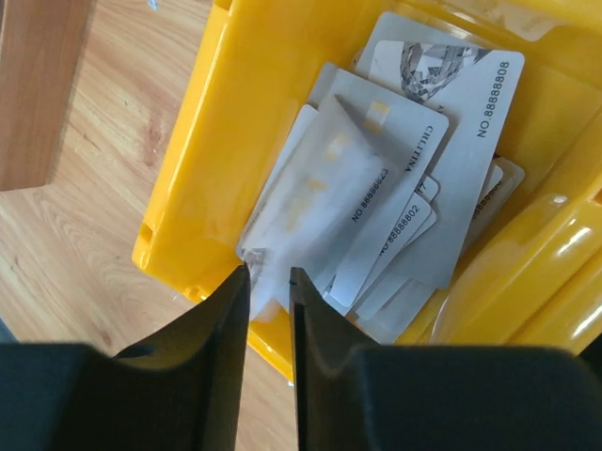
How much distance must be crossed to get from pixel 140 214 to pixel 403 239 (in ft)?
0.611

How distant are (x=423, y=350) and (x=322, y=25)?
5.52 inches

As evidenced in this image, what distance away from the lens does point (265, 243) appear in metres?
0.191

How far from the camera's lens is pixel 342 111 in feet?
0.536

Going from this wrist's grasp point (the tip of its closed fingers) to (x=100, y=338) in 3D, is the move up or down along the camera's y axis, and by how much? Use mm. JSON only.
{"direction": "down", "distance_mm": 74}

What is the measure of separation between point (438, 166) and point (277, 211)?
2.86 inches

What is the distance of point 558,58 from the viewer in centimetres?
13.3

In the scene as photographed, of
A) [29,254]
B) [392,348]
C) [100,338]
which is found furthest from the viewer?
[29,254]

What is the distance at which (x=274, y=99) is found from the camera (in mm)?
155

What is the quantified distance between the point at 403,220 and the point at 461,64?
5.9 centimetres

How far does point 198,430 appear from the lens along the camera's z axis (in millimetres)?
64

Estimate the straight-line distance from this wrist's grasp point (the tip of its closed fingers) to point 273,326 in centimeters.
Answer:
6.3

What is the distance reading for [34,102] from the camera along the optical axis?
264 millimetres

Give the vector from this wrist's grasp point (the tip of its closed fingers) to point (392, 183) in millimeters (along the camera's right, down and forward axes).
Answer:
(46, -35, 7)

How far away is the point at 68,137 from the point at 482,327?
301mm

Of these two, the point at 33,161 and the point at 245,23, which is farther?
the point at 33,161

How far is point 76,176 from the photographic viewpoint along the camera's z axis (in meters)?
0.295

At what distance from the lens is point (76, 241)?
312mm

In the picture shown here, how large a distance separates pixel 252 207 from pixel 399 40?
0.311ft

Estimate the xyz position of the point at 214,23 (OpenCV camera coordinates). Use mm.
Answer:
(-26, -60, 119)

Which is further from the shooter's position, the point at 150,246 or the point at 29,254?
the point at 29,254

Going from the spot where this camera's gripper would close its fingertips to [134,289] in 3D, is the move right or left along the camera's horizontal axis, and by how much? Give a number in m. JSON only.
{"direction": "left", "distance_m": 0.110}

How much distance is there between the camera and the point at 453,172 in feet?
0.482

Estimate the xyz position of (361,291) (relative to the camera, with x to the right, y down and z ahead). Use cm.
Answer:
(2.5, 2.8, 17.2)

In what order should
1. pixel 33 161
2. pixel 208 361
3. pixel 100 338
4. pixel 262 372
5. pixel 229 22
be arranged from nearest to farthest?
pixel 208 361 < pixel 229 22 < pixel 262 372 < pixel 33 161 < pixel 100 338

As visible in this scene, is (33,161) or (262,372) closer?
(262,372)

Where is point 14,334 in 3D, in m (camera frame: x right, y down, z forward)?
(-0.291, 0.111, 0.397)
